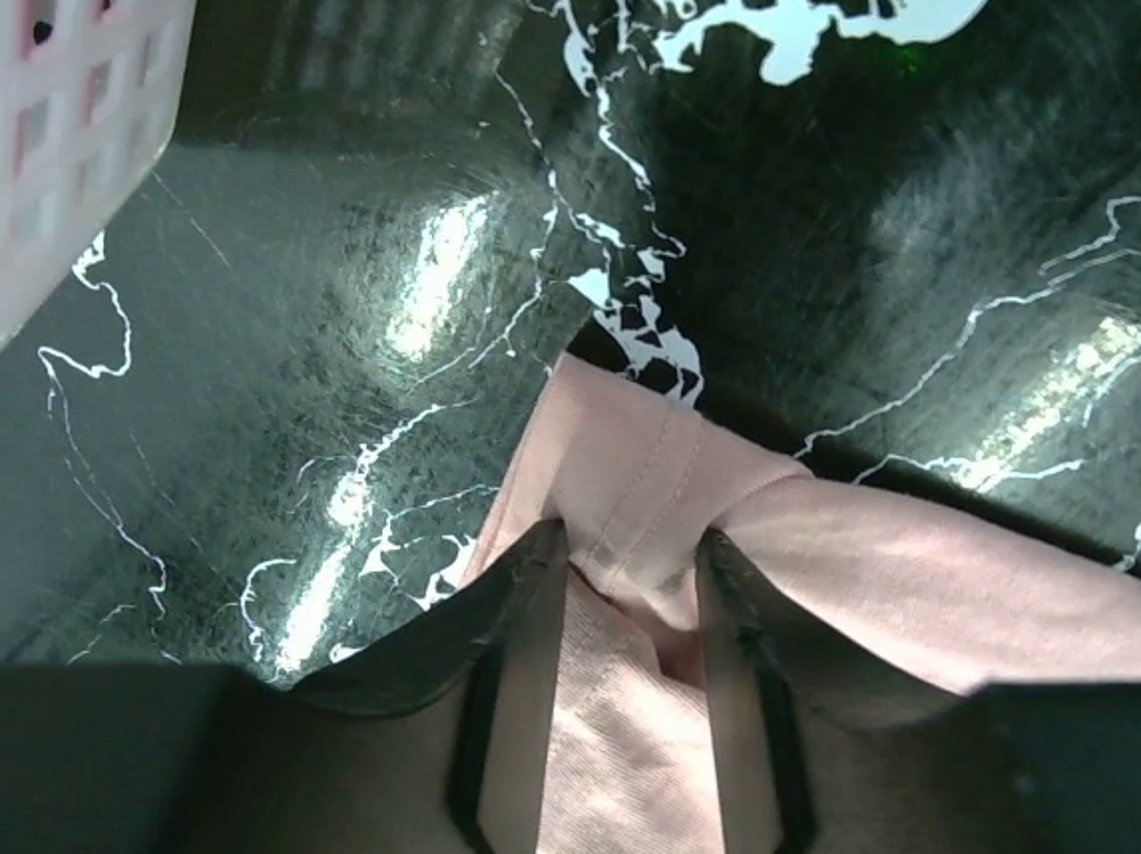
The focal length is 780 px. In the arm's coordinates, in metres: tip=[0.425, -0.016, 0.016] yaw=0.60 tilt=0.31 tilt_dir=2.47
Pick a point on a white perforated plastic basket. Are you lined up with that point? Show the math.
White perforated plastic basket: at (94, 36)
Where the gripper would land: (630, 551)
Gap right in the image: about -0.052 m
Gap up in the image: about 0.089 m
Image right, in the arm's axes = (cos(yaw), sin(yaw)) = (cos(0.60), sin(0.60)) = (0.825, 0.565)
Image up, in the arm's axes = (-sin(yaw), cos(yaw)) = (-0.565, 0.825)
Move = gap right * image right + gap up * image up = -0.052 * (0.825, 0.565) + 0.089 * (-0.565, 0.825) = (-0.093, 0.044) m
Goal = tip + move = (0.425, -0.016) + (-0.093, 0.044) = (0.332, 0.028) m
Length of the move = sqrt((-0.093)^2 + 0.044^2) = 0.103 m
Lined up (within 0.02 m)? 0.103 >= 0.02, so no
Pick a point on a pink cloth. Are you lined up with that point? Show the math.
Pink cloth: at (962, 602)
Where the gripper would land: (630, 551)
Gap right in the image: about 0.061 m
Gap up in the image: about -0.001 m
Image right, in the arm's axes = (cos(yaw), sin(yaw)) = (cos(0.60), sin(0.60)) = (0.825, 0.565)
Image up, in the arm's axes = (-sin(yaw), cos(yaw)) = (-0.565, 0.825)
Move = gap right * image right + gap up * image up = 0.061 * (0.825, 0.565) + (-0.001) * (-0.565, 0.825) = (0.051, 0.034) m
Goal = tip + move = (0.425, -0.016) + (0.051, 0.034) = (0.476, 0.018) m
Length of the move = sqrt(0.051^2 + 0.034^2) = 0.061 m
Lined up (within 0.02 m)? 0.061 >= 0.02, so no
